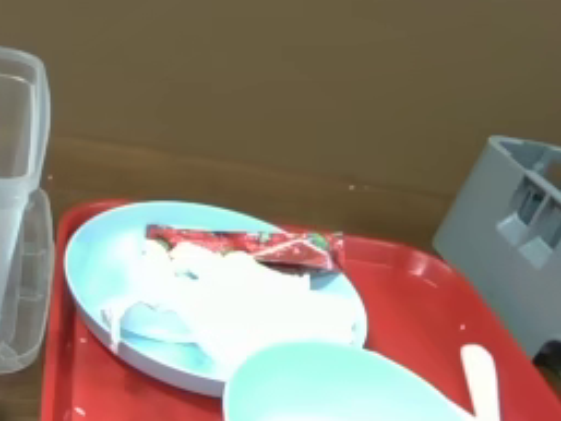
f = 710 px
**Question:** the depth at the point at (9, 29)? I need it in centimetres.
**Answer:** The point at (9, 29) sits about 54.4 cm away.

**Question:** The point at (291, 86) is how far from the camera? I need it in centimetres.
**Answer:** Approximately 63.3 cm.

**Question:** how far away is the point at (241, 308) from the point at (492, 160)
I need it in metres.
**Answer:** Around 0.244 m.

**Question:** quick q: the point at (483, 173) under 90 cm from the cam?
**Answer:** yep

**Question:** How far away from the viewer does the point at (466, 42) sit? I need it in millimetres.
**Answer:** It's roughly 660 mm from the lens.

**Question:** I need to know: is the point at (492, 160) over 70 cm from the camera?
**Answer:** nope

